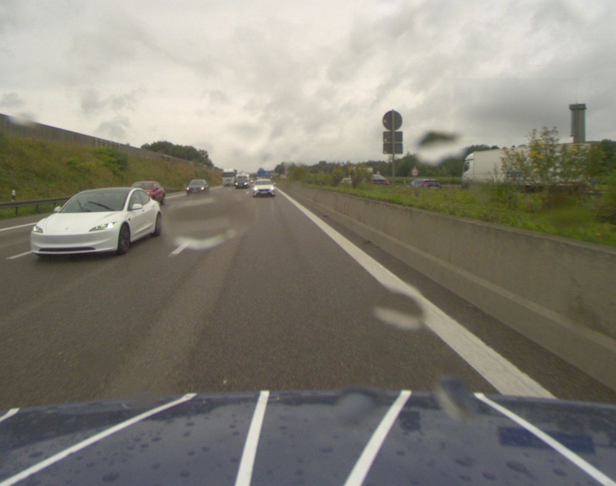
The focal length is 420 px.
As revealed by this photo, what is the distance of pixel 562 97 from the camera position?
1395 inches

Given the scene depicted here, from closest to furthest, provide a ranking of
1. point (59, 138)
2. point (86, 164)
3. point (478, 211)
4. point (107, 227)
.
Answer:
point (107, 227) → point (478, 211) → point (86, 164) → point (59, 138)

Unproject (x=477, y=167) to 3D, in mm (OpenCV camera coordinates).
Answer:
(12608, -5908, 32634)

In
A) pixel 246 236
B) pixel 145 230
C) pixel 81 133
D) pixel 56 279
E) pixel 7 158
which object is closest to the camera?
pixel 56 279

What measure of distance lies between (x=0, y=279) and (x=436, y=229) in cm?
753

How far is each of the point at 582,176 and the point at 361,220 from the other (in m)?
5.19

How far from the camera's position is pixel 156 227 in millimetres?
11183

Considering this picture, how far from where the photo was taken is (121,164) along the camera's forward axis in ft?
165

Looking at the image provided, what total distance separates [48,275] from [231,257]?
11.4ft

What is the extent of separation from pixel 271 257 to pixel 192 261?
1.64 m

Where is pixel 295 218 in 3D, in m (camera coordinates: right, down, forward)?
(-0.60, -1.05, 16.77)

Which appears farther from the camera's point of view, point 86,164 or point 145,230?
point 86,164

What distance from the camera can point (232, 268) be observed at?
783cm

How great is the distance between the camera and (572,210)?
6697 millimetres

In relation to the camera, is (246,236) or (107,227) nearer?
(107,227)

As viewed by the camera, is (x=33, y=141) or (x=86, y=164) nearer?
(x=33, y=141)

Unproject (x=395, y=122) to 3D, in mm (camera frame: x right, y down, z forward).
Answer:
(3116, -4437, 15187)

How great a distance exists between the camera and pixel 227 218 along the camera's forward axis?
1695cm

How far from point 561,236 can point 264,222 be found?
10.8 metres

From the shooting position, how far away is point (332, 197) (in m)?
16.1

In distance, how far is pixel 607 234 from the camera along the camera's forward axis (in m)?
5.72

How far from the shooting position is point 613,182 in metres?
6.47

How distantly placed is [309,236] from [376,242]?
2.75m
